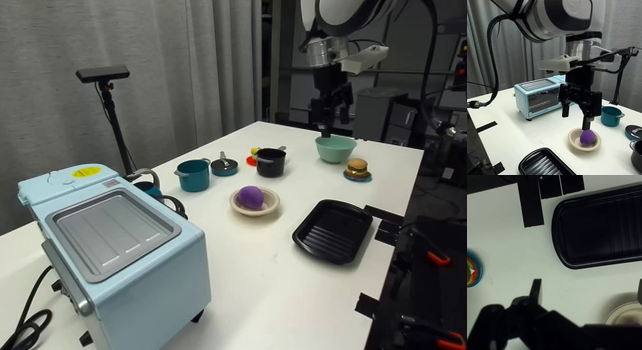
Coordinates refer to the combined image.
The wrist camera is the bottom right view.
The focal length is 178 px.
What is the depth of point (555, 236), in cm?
40.0
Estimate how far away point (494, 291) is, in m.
0.471
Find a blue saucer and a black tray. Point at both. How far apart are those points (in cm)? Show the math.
Blue saucer: pixel (478, 268), depth ≈ 45.4 cm
Black tray: pixel (584, 235), depth ≈ 40.4 cm
Offset across the image ≈ 27.2 cm
Depth offset = 45.4 − 40.4 = 5.0 cm
Distance = √(offset across the image² + depth offset²) = √(27.2² + 5.0²) = 27.7 cm
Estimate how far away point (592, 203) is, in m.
0.391
